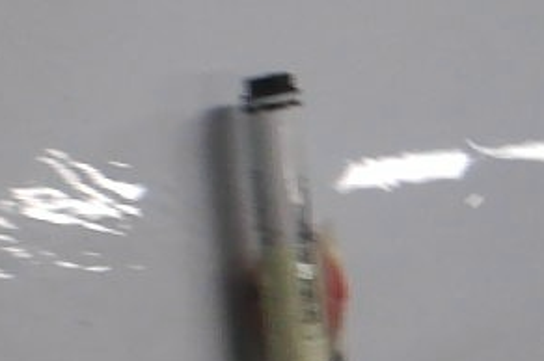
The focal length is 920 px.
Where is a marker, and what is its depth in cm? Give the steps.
Pixel: (299, 345)
Endpoints: (263, 315), (324, 308)
Size in the image = sqrt((324 - 263)^2 + (315 - 308)^2) = 61 px
True size: about 1.7 cm
Distance from the camera = focal length * true size / size in the image = 920 * 1.7 / 61 = 25.6 cm
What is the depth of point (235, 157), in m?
0.250
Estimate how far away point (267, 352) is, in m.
0.263
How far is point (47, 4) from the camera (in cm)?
22.0
